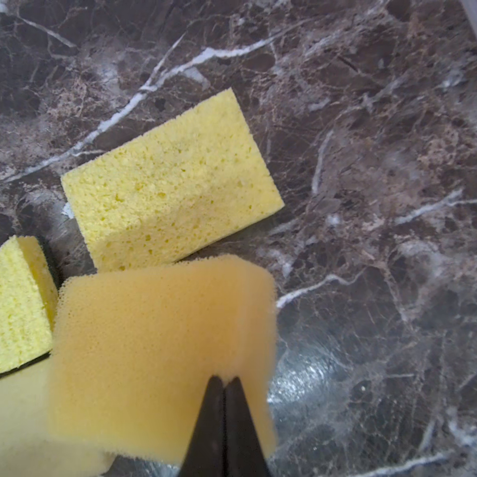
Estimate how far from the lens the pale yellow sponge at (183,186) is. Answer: Around 169 millimetres.
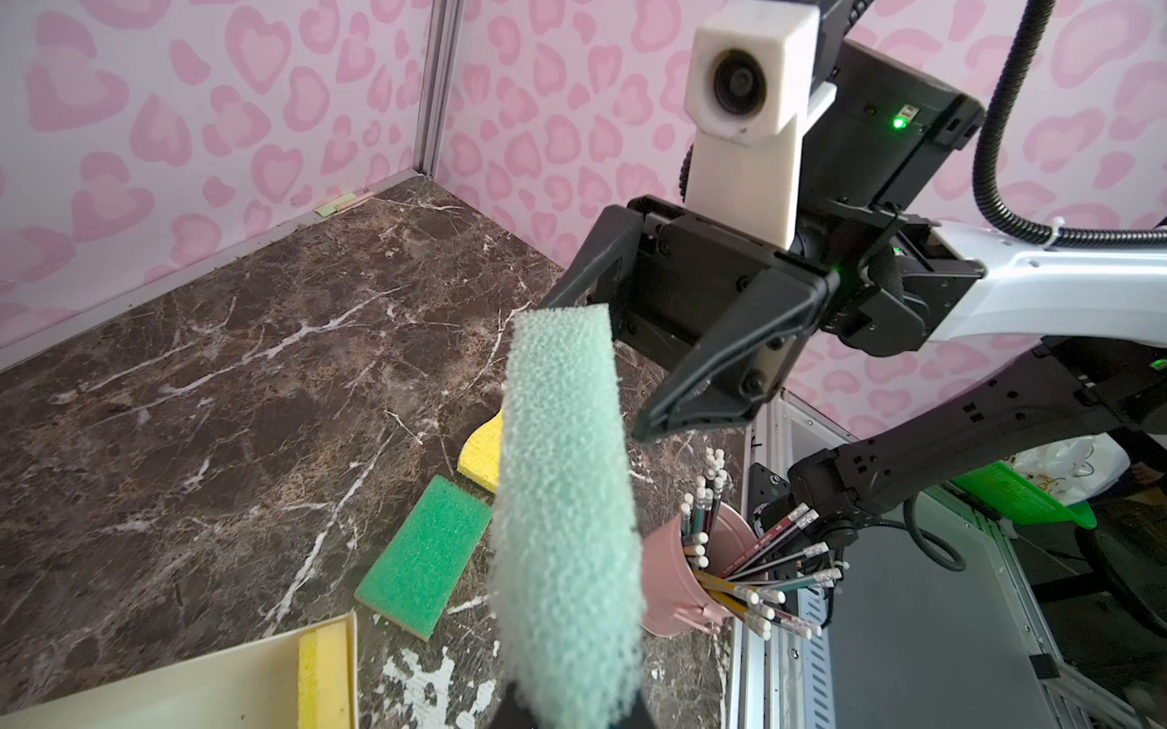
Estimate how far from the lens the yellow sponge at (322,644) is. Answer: Around 209 millimetres.
